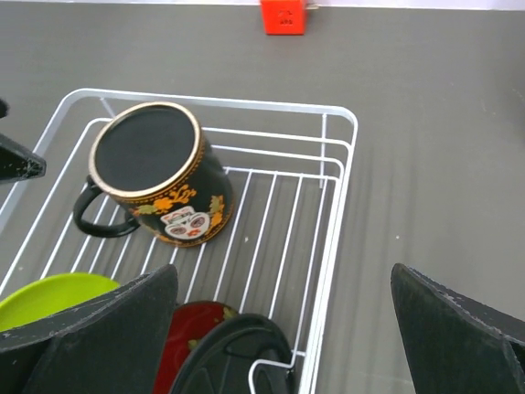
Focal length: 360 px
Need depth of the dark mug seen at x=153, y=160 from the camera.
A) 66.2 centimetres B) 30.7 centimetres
B
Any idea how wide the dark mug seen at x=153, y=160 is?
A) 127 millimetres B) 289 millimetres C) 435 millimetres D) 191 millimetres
A
